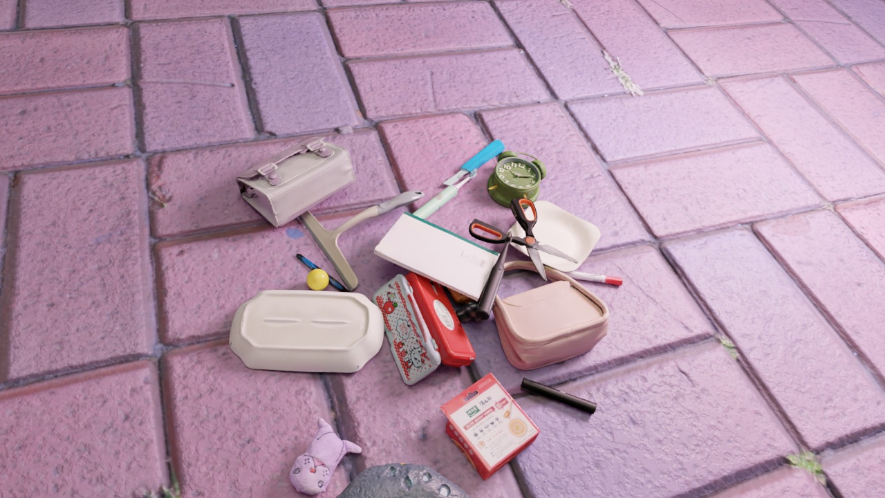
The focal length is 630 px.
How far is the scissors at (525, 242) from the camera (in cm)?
126.3
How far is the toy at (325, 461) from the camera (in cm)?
95.9
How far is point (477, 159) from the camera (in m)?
1.43
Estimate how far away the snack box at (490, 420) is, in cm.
102.7
